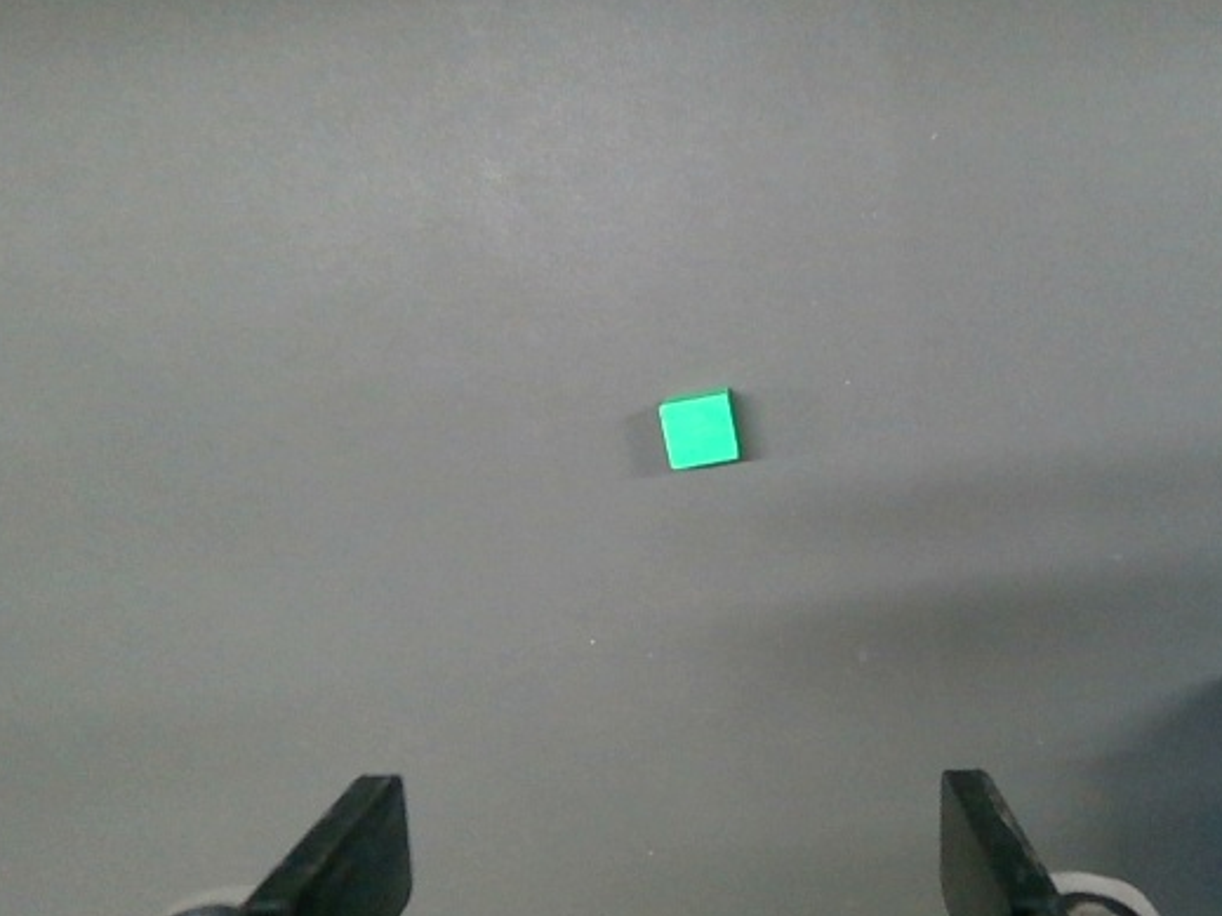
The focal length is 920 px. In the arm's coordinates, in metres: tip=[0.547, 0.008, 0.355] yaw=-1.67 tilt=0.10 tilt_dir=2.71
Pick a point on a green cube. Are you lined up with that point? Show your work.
Green cube: at (698, 429)
Where the gripper would land: (736, 483)
Offset right in the image ≈ -0.019 m
Offset up in the image ≈ 0.034 m
Image right, in the arm's axes = (cos(yaw), sin(yaw)) = (cos(-1.67), sin(-1.67)) = (-0.099, -0.995)
Image up, in the arm's axes = (-sin(yaw), cos(yaw)) = (0.995, -0.099)
Move = offset right × image right + offset up × image up = -0.019 × (-0.099, -0.995) + 0.034 × (0.995, -0.099) = (0.036, 0.016) m
New position = tip + move = (0.547, 0.008) + (0.036, 0.016) = (0.583, 0.024) m
Distance to move = √(0.036² + 0.016²) = 0.039 m
Lined up (within 0.02 m)? 0.039 ≥ 0.02, so no
